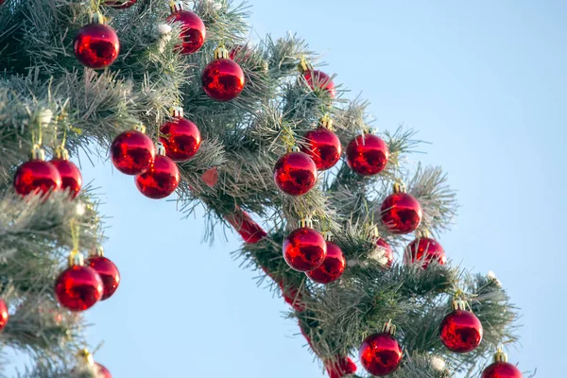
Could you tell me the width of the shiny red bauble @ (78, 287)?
It's about 0.06 meters across.
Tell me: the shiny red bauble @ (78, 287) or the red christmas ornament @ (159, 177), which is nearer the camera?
The shiny red bauble sits closer.
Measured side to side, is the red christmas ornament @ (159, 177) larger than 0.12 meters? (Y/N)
N.
